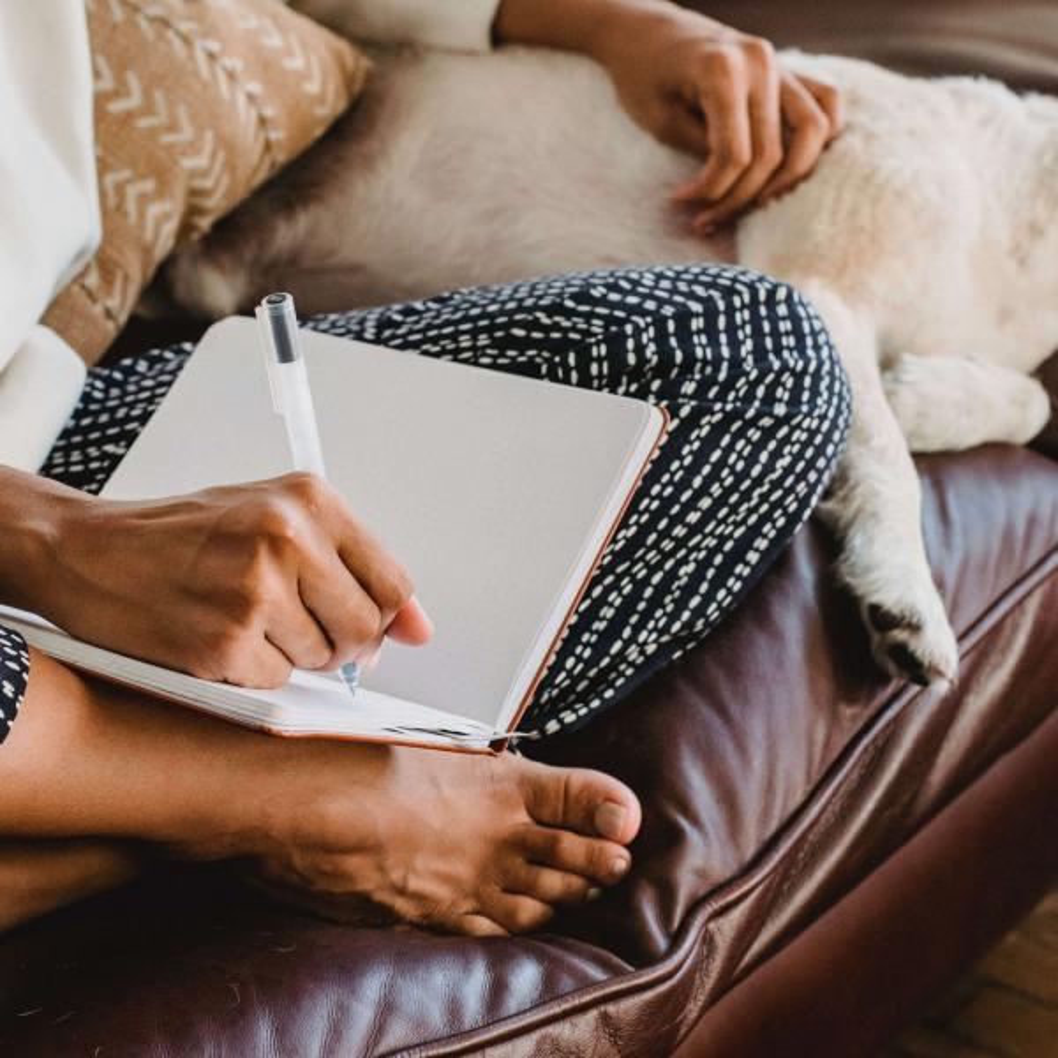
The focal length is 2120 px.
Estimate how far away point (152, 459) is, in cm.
87.3
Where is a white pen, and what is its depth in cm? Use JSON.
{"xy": [293, 401], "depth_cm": 73.9}
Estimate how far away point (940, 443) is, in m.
1.084
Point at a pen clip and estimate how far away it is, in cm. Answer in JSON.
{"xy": [268, 358], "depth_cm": 73.2}
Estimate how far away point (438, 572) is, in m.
0.822
